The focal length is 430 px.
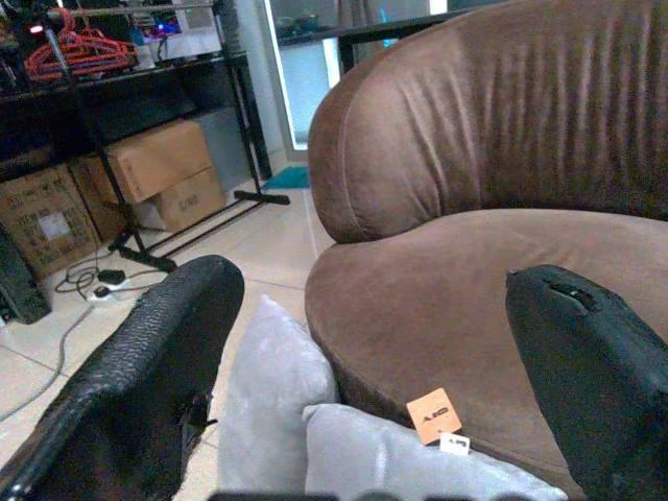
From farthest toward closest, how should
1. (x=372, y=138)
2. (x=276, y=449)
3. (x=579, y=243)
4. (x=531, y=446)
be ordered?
(x=372, y=138), (x=579, y=243), (x=276, y=449), (x=531, y=446)

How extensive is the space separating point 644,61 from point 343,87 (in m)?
0.485

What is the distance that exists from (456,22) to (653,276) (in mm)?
579

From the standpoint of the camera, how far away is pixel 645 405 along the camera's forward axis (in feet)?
0.202

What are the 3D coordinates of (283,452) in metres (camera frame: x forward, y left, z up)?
(0.529, 0.069, -0.254)

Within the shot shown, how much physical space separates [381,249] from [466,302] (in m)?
0.219

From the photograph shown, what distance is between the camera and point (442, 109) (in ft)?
2.583

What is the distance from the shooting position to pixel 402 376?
49.2 cm

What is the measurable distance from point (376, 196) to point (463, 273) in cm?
23.4

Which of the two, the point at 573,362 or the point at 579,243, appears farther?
the point at 579,243

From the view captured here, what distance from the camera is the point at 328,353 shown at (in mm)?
586

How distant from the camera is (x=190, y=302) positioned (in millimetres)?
73

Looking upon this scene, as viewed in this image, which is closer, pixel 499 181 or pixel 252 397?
pixel 252 397

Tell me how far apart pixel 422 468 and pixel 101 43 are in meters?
1.603

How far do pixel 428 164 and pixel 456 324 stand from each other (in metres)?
0.377

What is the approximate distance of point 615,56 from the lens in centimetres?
69.7

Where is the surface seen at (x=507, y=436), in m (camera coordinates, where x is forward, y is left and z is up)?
(0.416, -0.165, -0.184)

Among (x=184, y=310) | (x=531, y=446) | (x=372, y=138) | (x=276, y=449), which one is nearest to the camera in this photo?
(x=184, y=310)

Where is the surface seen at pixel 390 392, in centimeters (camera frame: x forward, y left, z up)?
(49.6, -6.0, -16.8)

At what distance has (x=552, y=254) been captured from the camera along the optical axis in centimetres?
60.1

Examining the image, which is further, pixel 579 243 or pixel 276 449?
pixel 579 243

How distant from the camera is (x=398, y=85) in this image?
2.512 feet

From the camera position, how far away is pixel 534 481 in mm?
372
